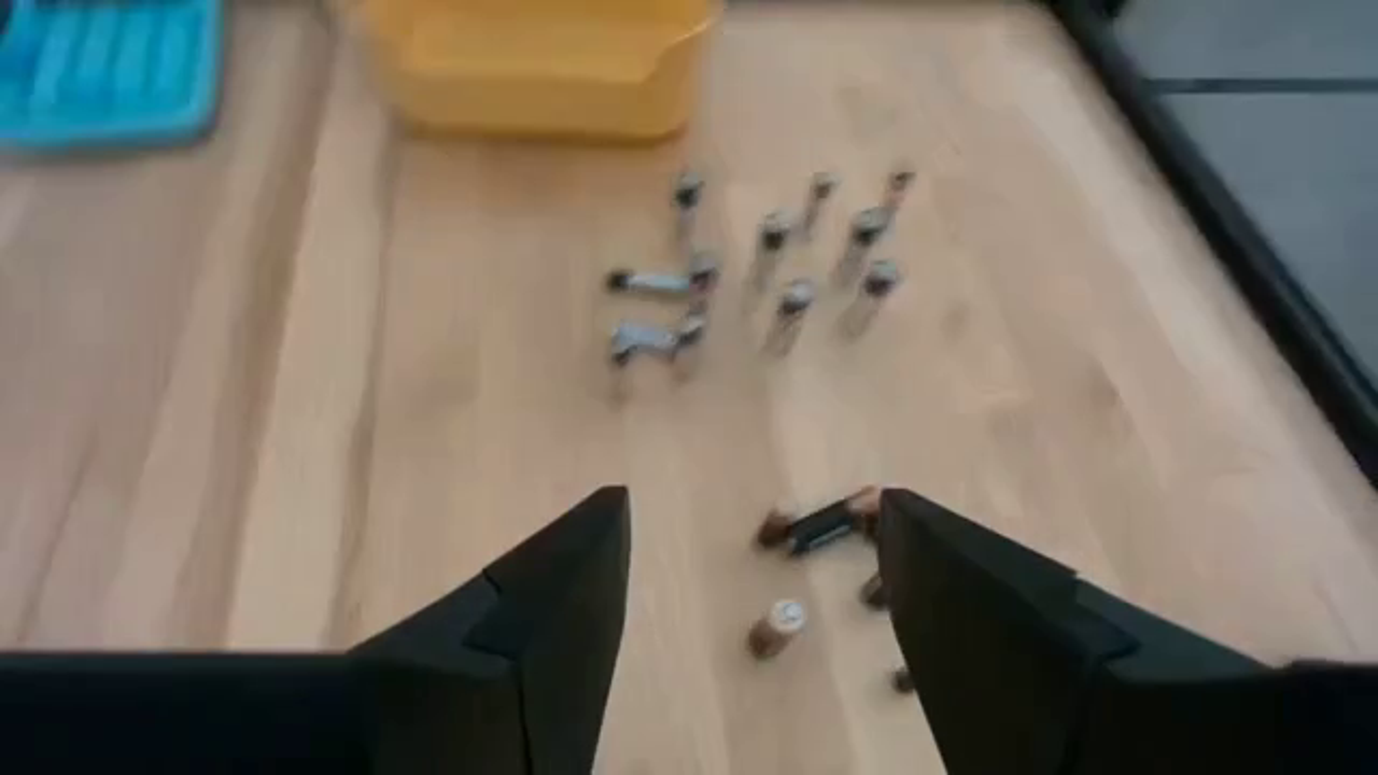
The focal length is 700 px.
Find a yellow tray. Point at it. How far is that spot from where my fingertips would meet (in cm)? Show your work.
Where the fingertips would meet: at (760, 510), depth ≈ 10.9 cm
Yellow tray: at (496, 65), depth ≈ 37.2 cm
Ahead = object depth - fingertip depth = 37.2 - 10.9 = 26.3 cm
Right of the fingertips ≈ -11.7 cm
Down from the fingertips ≈ -19.5 cm
Straight-line distance = √(ahead² + right² + down²) = √(26.3² + (-11.7)² + (-19.5)²) = 34.8 cm
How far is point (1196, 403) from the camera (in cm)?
35.8
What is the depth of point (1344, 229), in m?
1.730
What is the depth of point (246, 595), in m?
0.268
